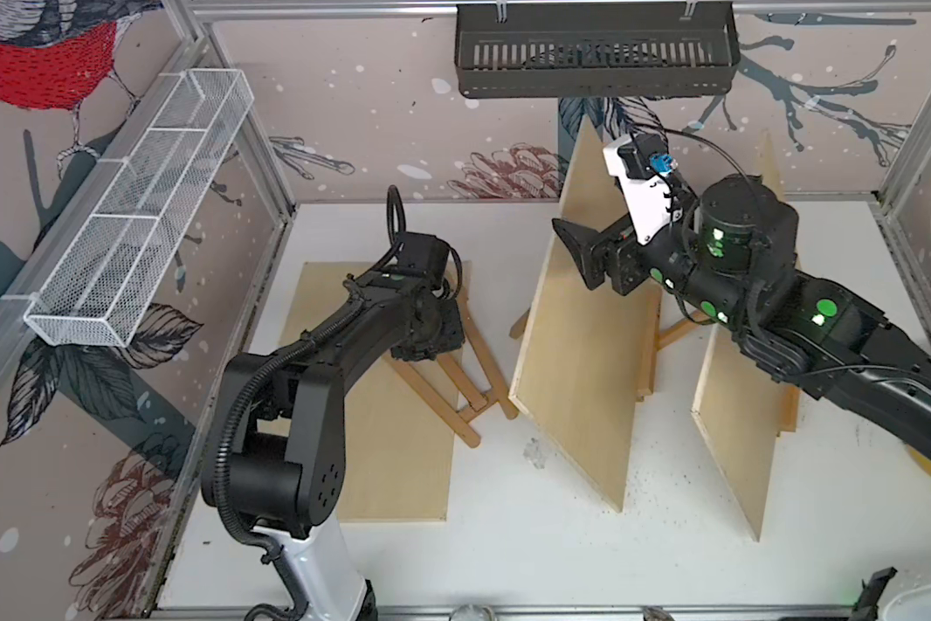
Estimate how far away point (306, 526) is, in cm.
49.4
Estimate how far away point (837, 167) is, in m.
1.219
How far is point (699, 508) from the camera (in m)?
0.866
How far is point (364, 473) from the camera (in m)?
0.892
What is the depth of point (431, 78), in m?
1.076
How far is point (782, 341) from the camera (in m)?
0.480
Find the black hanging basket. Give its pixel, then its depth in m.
(498, 55), 0.949 m
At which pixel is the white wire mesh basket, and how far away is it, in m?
(102, 284), 0.720 m
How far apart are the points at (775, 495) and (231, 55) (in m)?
1.048
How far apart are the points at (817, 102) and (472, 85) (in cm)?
61.4
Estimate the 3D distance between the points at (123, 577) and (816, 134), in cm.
126.1
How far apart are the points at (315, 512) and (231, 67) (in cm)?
81.3
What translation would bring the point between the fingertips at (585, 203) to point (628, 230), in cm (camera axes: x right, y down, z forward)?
3.3, 3.1, -9.0
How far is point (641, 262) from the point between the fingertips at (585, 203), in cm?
10.8
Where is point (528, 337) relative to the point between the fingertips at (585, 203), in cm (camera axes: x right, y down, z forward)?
-5.9, 13.9, 1.2
